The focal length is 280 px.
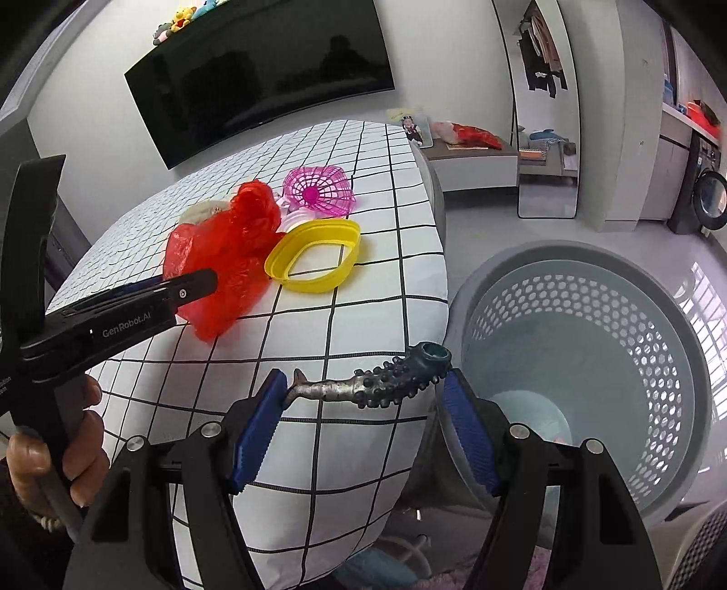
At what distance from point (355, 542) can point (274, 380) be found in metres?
0.130

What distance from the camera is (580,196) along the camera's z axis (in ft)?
3.941

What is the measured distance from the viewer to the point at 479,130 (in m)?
1.121

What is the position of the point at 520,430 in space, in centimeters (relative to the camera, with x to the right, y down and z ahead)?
(4.7, 3.7, 7.0)

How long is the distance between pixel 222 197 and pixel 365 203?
0.964 feet

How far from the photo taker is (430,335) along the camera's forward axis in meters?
0.166

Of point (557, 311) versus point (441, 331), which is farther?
point (557, 311)

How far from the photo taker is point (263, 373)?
16.2cm

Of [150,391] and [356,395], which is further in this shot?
[150,391]

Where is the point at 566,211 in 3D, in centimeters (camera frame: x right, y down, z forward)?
(118.4, -57.9, 125.1)

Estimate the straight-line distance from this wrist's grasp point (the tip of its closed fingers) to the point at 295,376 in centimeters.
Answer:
3.4

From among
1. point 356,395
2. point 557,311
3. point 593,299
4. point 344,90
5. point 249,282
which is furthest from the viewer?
point 344,90

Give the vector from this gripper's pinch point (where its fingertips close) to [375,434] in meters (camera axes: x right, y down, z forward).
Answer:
(0.005, 0.029, 0.007)

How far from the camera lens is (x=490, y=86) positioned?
97.6 centimetres

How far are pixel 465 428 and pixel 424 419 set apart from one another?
8.5cm

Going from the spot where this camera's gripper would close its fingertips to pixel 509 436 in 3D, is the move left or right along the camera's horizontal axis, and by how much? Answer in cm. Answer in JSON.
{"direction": "right", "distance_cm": 4.1}

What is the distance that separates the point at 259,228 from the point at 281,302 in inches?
2.58

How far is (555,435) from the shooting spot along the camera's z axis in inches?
12.07

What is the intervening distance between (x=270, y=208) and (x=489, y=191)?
169.1 cm

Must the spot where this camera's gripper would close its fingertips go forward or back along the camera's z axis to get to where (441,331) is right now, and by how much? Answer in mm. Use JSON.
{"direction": "forward", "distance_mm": 43}

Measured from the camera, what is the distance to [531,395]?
0.356 m

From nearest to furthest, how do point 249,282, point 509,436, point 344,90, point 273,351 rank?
1. point 509,436
2. point 273,351
3. point 249,282
4. point 344,90

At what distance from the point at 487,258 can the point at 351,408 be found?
1.228m

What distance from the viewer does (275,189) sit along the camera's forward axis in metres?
0.351

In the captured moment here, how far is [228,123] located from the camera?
1123 mm

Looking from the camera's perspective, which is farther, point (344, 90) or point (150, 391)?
point (344, 90)

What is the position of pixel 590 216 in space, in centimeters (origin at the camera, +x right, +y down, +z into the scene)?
(133.2, -55.2, 118.7)
